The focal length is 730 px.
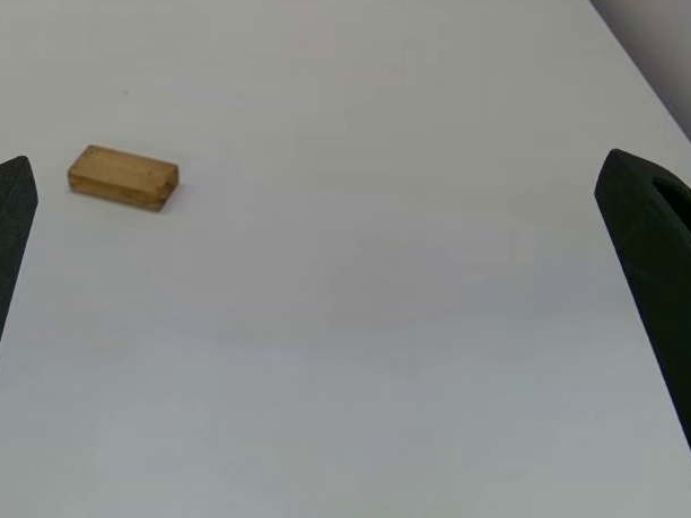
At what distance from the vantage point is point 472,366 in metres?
0.335

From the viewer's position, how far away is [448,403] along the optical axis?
31.9cm

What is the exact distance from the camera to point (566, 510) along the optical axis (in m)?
0.289

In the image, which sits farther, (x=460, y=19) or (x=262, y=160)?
(x=460, y=19)

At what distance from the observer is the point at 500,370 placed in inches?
13.19

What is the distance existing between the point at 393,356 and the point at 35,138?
0.264 metres

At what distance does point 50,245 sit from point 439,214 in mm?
210

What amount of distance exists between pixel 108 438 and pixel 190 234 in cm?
12.7

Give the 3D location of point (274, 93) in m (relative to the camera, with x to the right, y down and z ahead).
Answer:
(-0.049, -0.114, 0.492)

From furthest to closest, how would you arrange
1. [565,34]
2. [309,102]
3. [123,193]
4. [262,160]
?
[565,34] > [309,102] > [262,160] > [123,193]

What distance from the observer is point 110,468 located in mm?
279

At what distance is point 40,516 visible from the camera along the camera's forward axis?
26.1 centimetres

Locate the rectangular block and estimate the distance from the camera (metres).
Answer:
[122,175], 0.384 metres

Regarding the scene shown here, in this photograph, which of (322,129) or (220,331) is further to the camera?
(322,129)

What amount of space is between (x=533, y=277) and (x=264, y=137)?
181mm

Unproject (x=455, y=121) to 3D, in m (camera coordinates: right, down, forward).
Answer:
(0.070, -0.090, 0.482)

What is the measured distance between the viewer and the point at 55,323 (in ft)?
1.074

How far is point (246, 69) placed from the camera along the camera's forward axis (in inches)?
20.17
